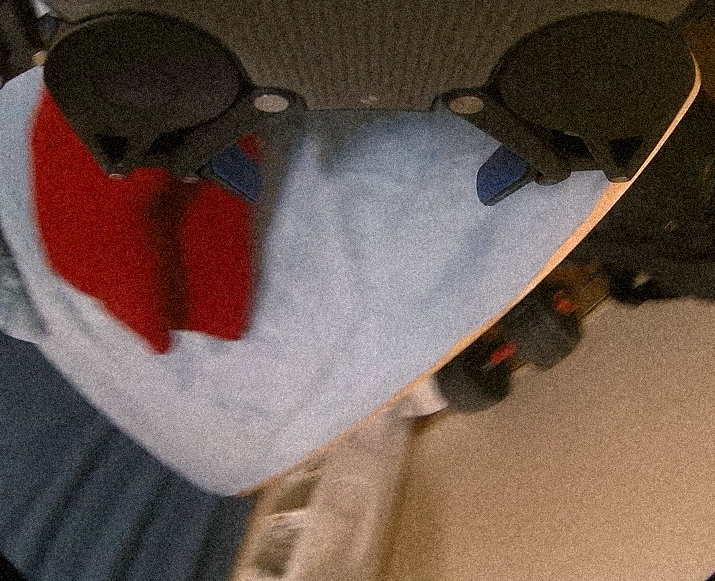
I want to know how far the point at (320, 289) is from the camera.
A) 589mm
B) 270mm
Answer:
B
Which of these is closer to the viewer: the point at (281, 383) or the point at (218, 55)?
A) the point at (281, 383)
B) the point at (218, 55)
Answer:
B
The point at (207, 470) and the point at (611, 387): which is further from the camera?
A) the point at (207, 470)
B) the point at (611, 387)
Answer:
A
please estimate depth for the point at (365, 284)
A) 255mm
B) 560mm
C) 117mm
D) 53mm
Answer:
A
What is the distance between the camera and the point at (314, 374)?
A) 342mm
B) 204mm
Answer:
A
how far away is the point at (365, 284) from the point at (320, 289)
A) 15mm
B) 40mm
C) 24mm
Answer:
B
